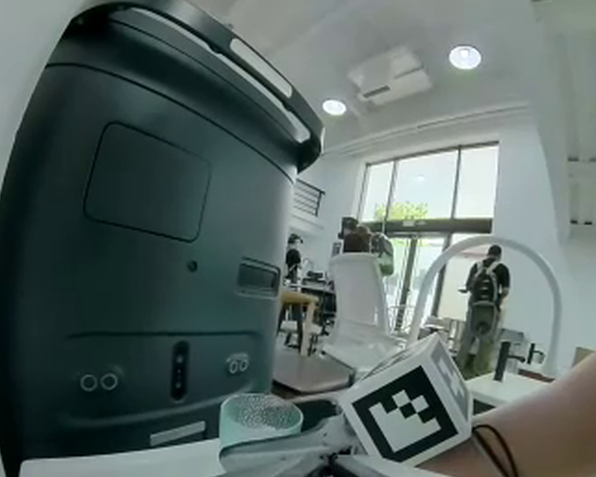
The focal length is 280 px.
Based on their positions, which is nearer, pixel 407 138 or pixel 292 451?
pixel 292 451

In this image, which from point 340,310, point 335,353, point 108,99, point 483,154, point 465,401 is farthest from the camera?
point 483,154

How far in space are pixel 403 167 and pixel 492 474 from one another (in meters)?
6.70

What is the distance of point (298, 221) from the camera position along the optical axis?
6683mm

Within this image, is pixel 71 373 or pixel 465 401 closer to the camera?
pixel 465 401

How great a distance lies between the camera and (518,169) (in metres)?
4.06

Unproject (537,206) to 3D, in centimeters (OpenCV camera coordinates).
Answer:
(374.6, -74.1, 372.1)

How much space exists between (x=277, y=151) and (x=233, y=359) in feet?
1.26

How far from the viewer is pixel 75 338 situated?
10.45 inches

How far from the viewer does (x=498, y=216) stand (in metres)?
4.17

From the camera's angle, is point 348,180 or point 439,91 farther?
point 348,180

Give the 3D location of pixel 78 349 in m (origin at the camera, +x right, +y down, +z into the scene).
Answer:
(-0.259, 0.112, 0.266)

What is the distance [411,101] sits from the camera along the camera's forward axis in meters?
5.45

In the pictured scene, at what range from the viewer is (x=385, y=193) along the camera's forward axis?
6.41 metres

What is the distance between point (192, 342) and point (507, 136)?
583.2 cm

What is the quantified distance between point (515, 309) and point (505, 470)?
15.689 feet

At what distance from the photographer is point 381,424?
142 mm

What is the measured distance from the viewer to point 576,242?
3.17m

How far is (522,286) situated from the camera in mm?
3582

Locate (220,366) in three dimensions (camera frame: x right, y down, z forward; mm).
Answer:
(-133, 205, 421)

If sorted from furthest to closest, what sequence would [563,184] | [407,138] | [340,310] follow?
[407,138] → [563,184] → [340,310]

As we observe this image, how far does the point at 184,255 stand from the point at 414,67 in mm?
5649

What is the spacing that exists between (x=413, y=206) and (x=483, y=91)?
259.0 cm
